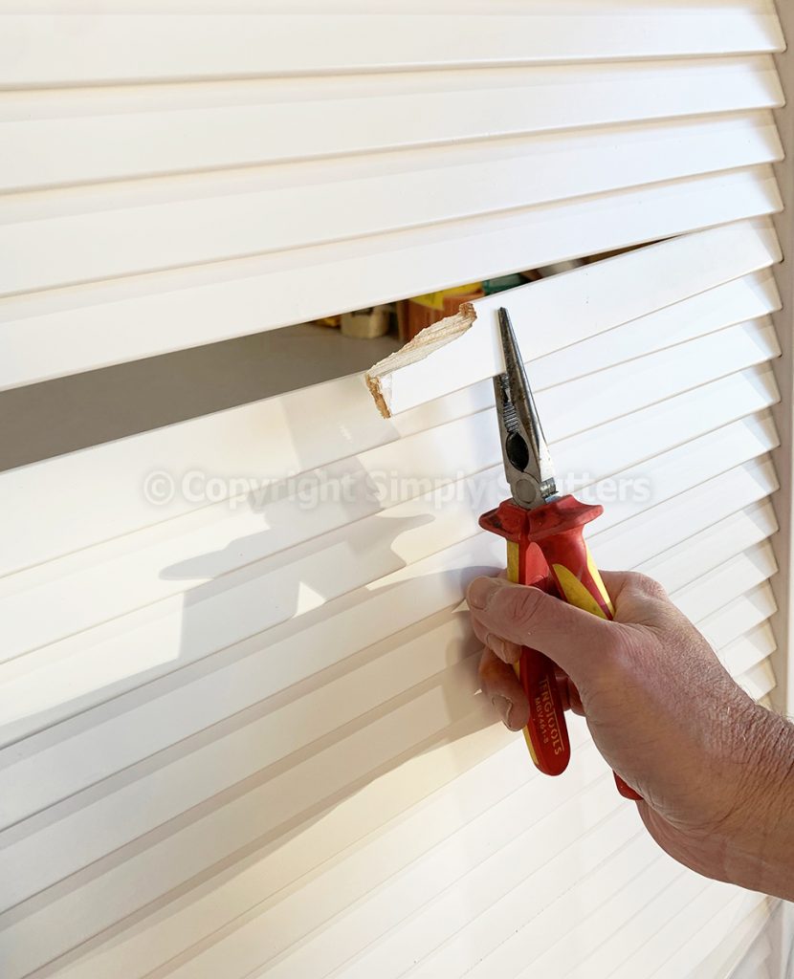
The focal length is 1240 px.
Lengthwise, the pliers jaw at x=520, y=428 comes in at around 84 millimeters.
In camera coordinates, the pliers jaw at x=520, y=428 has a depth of 516 millimeters.
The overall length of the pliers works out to 195 millimeters.
